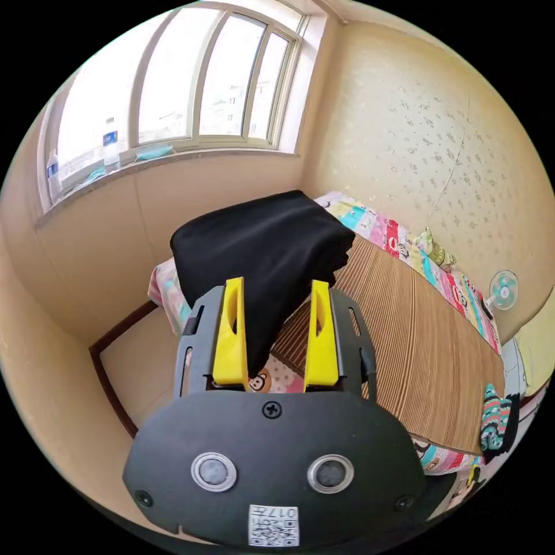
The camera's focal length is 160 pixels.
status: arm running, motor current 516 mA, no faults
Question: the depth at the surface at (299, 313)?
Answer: roughly 51.8 centimetres

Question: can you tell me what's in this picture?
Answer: a wrist or handheld gripper with yellow fingers is in front of a bed with a striped brown mat and a black cloth on it, in a room with a big window.

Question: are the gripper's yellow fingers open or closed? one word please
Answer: open

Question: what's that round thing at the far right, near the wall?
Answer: it's a small fan.

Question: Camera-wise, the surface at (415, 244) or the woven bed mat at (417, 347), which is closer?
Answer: the woven bed mat at (417, 347)

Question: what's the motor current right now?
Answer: the motor current is 516 mA.

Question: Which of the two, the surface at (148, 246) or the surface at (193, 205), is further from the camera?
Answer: the surface at (193, 205)

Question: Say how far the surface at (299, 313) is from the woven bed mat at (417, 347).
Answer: roughly 54.0 centimetres

